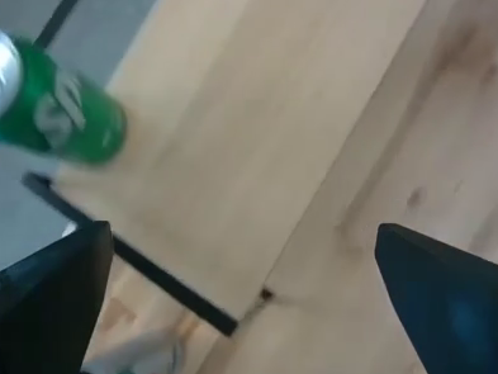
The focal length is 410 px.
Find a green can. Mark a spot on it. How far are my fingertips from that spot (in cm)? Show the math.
Where the fingertips would meet: pixel (245, 240), depth: about 11.0 cm
Green can: pixel (28, 103), depth: about 22.7 cm
Forward = object depth - fingertip depth = 22.7 - 11.0 = 11.7 cm
Right of the fingertips: about -11.0 cm
Down from the fingertips: about -5.5 cm
Total distance = sqrt(forward^2 + right^2 + down^2) = sqrt(11.7^2 + (-11.0)^2 + (-5.5)^2) = 17.0 cm
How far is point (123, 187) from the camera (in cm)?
32.6
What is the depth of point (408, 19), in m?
0.28
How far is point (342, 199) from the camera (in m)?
0.42
